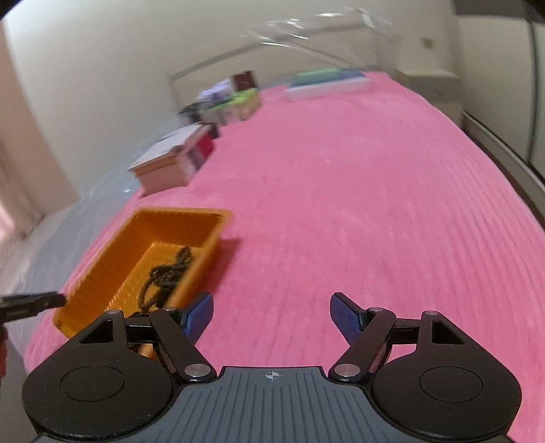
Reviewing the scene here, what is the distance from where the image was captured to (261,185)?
1.563 ft

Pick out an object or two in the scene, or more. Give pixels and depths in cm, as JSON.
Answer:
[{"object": "tray", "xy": [180, 212], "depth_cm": 36.5}, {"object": "beads", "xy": [167, 273], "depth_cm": 34.0}]

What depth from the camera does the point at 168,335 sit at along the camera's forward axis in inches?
2.91

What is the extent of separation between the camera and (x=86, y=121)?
3.241 feet

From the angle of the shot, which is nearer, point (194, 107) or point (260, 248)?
point (260, 248)

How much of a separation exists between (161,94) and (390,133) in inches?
67.97

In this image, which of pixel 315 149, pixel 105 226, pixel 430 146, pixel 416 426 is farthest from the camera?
pixel 105 226

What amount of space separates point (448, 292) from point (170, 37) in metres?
2.25

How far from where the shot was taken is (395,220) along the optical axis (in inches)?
11.88

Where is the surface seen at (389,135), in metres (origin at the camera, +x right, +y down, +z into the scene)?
(0.268, -0.218, 0.485)

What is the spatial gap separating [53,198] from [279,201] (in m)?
1.36

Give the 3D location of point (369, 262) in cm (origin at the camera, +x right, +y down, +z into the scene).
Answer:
(11.4, 3.1, 26.9)

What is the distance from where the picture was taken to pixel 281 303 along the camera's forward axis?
0.873ft

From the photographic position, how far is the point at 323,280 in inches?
10.69

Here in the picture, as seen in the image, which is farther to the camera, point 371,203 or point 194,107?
point 194,107

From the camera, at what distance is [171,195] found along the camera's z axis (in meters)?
0.59

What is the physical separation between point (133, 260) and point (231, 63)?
1.77 metres

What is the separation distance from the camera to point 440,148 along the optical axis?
1.290 ft
